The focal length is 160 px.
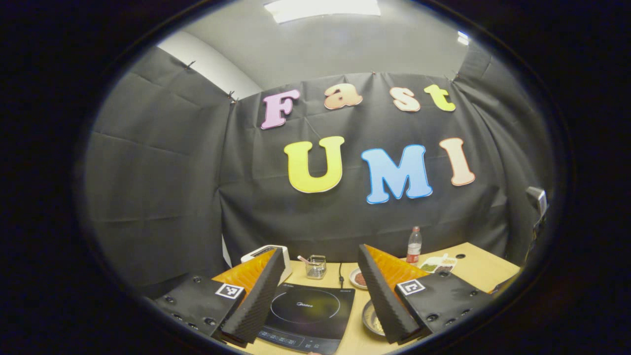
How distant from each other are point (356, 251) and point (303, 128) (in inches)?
35.24

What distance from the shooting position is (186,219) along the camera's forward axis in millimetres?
654

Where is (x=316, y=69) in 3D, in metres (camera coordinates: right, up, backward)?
(0.019, 2.092, -2.019)

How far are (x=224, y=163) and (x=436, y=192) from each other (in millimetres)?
1395

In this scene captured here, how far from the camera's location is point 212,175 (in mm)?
934

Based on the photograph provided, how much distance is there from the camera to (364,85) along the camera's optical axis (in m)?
0.928

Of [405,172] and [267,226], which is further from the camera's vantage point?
[267,226]

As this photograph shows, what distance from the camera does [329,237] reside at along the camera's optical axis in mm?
803

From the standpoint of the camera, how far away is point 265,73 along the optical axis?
2.102 m

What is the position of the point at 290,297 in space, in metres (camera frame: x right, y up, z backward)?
(-0.085, -0.462, -0.395)

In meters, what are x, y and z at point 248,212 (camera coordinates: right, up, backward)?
(-0.427, -0.239, -0.923)

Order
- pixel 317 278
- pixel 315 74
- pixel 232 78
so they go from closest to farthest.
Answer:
pixel 317 278 < pixel 232 78 < pixel 315 74

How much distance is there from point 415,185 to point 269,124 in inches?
40.95

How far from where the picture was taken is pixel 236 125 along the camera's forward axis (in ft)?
3.593

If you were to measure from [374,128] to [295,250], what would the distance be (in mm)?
947

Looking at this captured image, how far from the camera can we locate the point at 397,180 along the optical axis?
0.768m

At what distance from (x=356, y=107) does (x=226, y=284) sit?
1091 millimetres

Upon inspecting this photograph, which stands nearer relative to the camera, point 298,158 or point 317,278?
point 317,278

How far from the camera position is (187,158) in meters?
0.753

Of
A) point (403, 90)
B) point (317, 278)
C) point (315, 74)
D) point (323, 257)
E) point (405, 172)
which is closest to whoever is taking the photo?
point (317, 278)

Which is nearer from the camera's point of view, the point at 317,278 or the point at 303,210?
the point at 317,278

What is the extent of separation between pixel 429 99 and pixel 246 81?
272.9 centimetres

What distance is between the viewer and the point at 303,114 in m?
0.993
